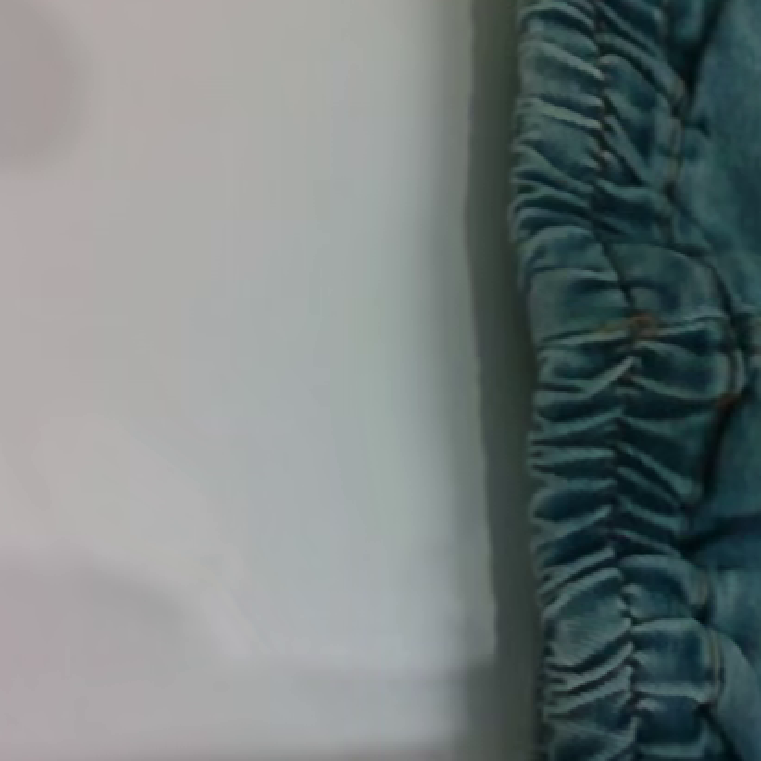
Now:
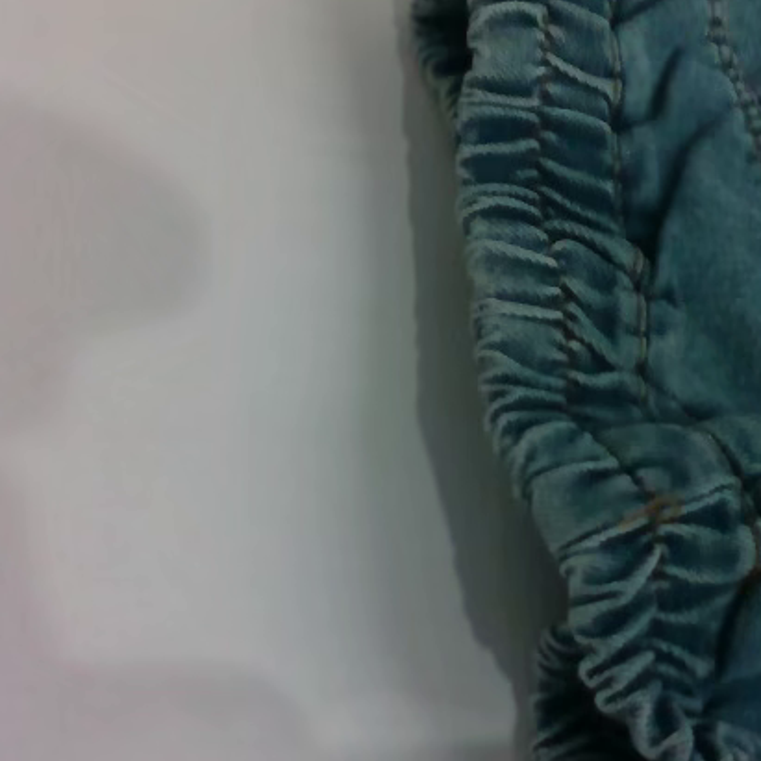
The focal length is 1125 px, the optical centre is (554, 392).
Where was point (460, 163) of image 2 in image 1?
out of view
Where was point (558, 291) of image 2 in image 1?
[599, 102]
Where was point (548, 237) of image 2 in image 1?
[598, 50]
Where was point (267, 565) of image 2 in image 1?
[321, 302]
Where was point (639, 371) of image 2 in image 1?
[667, 191]
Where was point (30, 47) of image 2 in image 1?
out of view
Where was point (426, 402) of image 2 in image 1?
[469, 187]
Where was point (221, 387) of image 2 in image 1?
[291, 127]
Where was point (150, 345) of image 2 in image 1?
[231, 71]
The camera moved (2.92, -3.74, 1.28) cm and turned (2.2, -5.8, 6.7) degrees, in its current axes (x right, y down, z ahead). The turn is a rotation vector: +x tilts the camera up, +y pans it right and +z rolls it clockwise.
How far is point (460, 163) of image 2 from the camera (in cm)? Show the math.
Same point in image 1: out of view, so can't triangulate
Depth ≈ 24.8 cm
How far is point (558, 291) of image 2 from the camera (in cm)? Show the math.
Same point in image 1: (599, 102)
Lens distortion: small
Without the rotation = (599, 102) rotated by (-2.2, 5.8, -6.7) degrees = (681, 136)
Shift in y = 136 − 291 = -155 px
Pixels from centre = 136 − 392 = -256 px
Depth = (focal length × move down − pixels from centre × move ahead) / shift = (1125 × (-3.74) − (-256) × 1.28) / (-155) = (-4207.5 − (-327.68)) / (-155) = -3879.82 / (-155) = 25.0 cm
